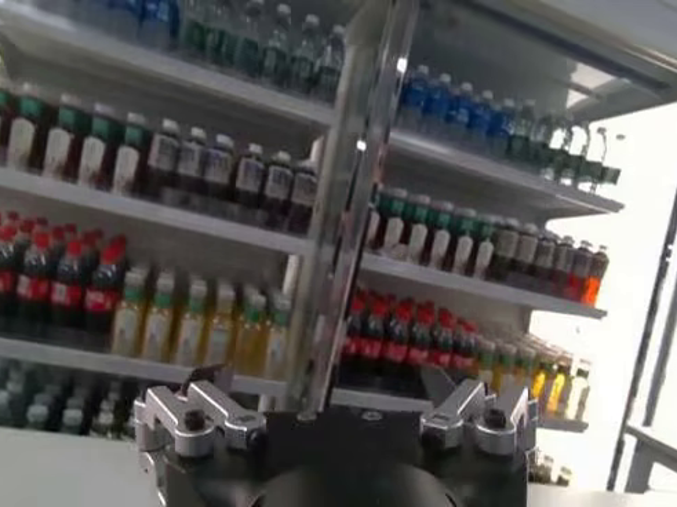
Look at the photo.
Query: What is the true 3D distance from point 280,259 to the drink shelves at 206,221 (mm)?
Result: 434 mm.
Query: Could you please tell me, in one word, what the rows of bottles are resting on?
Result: Shelves
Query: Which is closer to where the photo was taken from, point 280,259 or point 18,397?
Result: Point 18,397.
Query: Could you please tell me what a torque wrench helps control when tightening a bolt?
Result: The amount of tightening torque
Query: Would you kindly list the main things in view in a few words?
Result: Drink bottles, shelves, metal post, gripper
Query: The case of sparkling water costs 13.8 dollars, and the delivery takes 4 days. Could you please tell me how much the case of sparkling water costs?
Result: The case of sparkling water costs 13.8 dollars.
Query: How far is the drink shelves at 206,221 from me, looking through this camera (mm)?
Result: 1038 mm.
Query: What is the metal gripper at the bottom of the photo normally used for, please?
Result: Grasping and holding objects
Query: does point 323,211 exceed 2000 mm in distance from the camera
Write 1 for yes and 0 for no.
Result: 0
